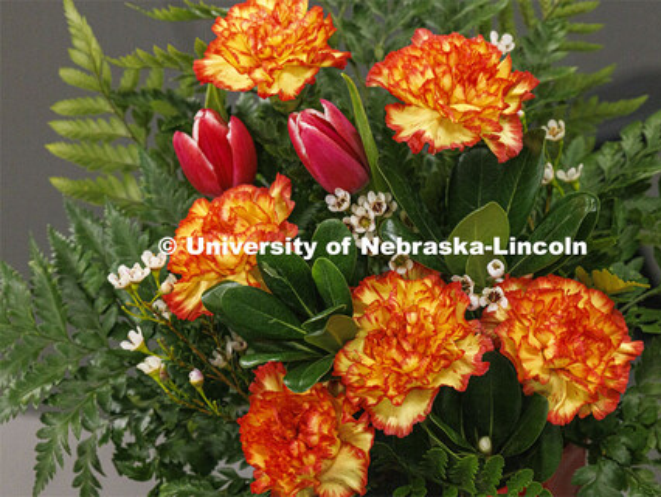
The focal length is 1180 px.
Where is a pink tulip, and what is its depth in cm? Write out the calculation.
Location: (329, 148)
Opposite edges: (303, 111), (359, 190)
Apparent span = √((359 − 303)² + (190 − 111)²) = 97 px
Real span ≈ 4.2 cm
Depth = focal length × real span ÷ apparent span = 1180 × 4.2 ÷ 97 = 51.1 cm
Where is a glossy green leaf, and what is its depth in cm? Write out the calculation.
Location: (365, 132)
Opposite edges: (343, 73), (380, 190)
Apparent span = √((380 − 343)² + (190 − 73)²) = 123 px
Real span ≈ 5.3 cm
Depth = focal length × real span ÷ apparent span = 1180 × 5.3 ÷ 123 = 50.8 cm
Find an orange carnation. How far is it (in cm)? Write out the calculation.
Location: (453, 93)
Opposite edges: (370, 70), (519, 117)
Apparent span = √((519 − 370)² + (117 − 70)²) = 156 px
Real span ≈ 6.6 cm
Depth = focal length × real span ÷ apparent span = 1180 × 6.6 ÷ 156 = 49.9 cm
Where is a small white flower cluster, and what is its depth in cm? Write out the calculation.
Location: (548, 171)
Opposite edges: (553, 120), (565, 182)
Apparent span = √((565 − 553)² + (182 − 120)²) = 63 px
Real span ≈ 3.1 cm
Depth = focal length × real span ÷ apparent span = 1180 × 3.1 ÷ 63 = 58.1 cm
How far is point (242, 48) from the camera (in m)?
0.533
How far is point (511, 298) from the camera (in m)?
0.501
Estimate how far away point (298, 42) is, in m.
0.526
